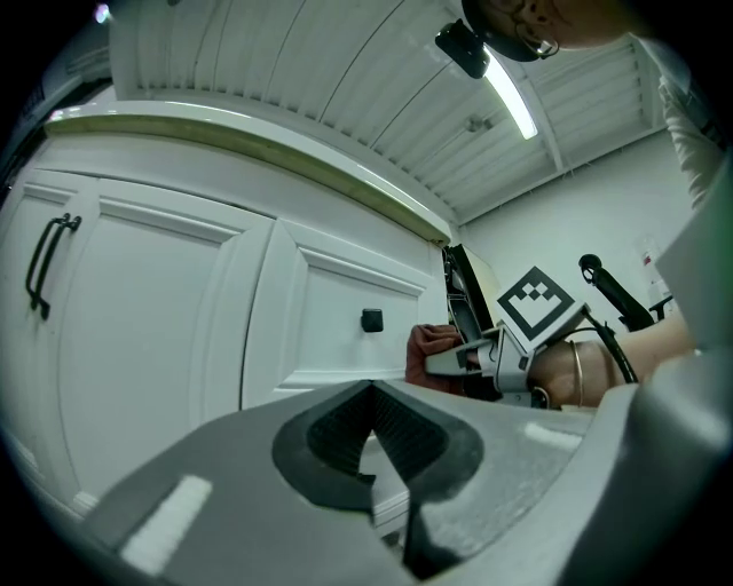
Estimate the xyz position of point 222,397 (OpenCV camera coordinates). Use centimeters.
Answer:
(-13.9, 10.0, 12.1)

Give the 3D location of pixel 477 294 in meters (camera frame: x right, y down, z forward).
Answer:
(1.147, 0.007, 1.631)

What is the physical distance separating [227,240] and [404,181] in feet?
8.445

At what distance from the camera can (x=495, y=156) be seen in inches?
62.54

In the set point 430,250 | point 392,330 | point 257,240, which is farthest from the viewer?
point 430,250

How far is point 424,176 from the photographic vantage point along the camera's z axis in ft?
7.076

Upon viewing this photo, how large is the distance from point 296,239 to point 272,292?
0.072 meters

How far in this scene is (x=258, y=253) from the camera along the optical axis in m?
0.173

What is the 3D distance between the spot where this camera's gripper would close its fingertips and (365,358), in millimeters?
118

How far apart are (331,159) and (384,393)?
303 millimetres

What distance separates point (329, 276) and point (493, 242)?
2926mm

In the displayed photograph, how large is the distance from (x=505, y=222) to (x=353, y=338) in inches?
120.22

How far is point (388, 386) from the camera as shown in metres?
0.096

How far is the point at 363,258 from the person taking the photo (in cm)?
24.8

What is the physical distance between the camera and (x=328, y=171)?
0.229 m

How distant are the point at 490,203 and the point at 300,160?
312.8cm

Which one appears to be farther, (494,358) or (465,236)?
(465,236)

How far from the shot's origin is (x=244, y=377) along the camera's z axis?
0.138 m

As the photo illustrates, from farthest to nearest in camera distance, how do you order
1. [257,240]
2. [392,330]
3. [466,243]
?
[466,243], [392,330], [257,240]

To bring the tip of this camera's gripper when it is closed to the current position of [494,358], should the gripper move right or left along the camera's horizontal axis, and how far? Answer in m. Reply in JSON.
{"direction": "right", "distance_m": 0.118}

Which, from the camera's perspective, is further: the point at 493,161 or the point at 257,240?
the point at 493,161

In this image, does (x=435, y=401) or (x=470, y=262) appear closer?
(x=435, y=401)

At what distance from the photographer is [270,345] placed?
0.160 metres

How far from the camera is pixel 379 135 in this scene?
66.03 inches

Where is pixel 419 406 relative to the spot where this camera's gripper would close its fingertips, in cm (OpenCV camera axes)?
(1.7, 0.0, -3.9)

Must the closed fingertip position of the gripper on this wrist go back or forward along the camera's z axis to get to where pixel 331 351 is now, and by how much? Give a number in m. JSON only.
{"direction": "forward", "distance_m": 0.089}

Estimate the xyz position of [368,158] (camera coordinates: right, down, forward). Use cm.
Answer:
(1.0, -172.5, 185.7)
